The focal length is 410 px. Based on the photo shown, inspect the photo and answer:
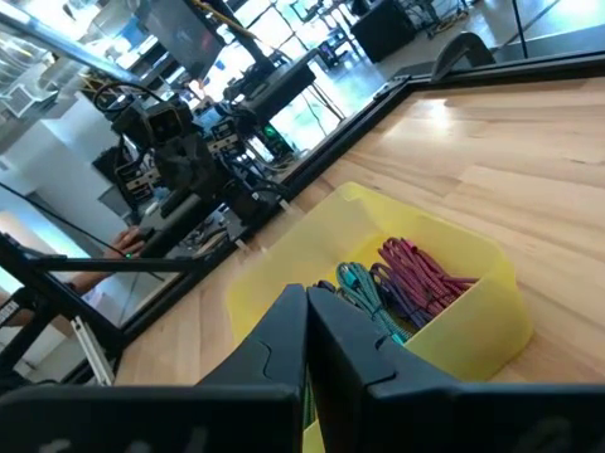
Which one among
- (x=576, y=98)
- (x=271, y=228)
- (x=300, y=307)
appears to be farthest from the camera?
(x=271, y=228)

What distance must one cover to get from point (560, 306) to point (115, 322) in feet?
2.420

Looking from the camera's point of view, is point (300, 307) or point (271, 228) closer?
point (300, 307)

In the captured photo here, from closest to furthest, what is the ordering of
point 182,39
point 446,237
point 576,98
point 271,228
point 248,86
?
point 446,237
point 576,98
point 271,228
point 182,39
point 248,86

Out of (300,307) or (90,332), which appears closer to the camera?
(300,307)

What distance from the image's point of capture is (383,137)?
0.677 meters

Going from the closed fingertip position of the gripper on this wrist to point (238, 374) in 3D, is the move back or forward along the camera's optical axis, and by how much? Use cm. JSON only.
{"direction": "back", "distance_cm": 5.0}

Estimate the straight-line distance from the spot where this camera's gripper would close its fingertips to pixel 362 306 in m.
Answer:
0.238

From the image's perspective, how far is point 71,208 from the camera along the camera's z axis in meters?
4.583

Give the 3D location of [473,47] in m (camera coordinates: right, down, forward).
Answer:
(0.261, -0.276, 0.648)

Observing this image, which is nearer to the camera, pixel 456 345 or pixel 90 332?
pixel 456 345

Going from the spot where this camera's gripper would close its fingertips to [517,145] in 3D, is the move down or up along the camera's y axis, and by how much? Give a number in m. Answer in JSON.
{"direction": "up", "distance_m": 0.098}

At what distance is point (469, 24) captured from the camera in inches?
154.05

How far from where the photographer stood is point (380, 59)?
498.2cm

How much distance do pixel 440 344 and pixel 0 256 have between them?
2.361 feet

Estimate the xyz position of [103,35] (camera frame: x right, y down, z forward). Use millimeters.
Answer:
(-2123, -2040, 4176)

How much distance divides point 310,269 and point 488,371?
0.230 m

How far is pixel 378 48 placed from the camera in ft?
15.817

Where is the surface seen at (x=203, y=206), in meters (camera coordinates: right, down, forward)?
(-0.265, -0.051, 1.069)

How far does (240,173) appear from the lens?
738 millimetres

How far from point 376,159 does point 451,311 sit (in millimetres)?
429

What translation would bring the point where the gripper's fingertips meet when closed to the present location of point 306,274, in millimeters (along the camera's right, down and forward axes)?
(2, 34, 340)

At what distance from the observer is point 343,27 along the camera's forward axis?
487.8cm

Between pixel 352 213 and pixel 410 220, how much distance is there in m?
0.107

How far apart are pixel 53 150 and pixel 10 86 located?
0.784 meters

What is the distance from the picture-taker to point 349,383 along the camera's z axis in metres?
0.069

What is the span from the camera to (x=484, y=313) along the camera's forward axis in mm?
233
